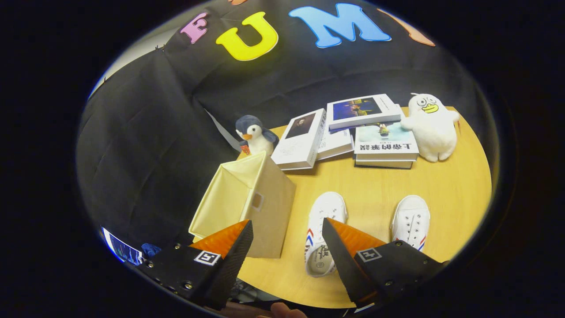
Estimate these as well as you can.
Q1. Check if the cream fabric storage box @ (x=258, y=207) is closer to camera than point (x=270, y=100). Reply YES or NO.
A1. YES.

Q2. Check if point (x=337, y=179) is closer to camera than the penguin plush @ (x=255, y=134). Reply YES or NO.
A2. YES.

Q3. Check if point (x=339, y=124) is closer to camera than point (x=401, y=172). Reply YES or NO.
A3. NO.

Q4. Check if point (x=383, y=88) is closer to camera than point (x=181, y=134). Reply YES or NO.
A4. YES.

Q5. What is the direct line distance between point (x=383, y=88) and the penguin plush @ (x=255, y=134)?
A5. About 59cm.

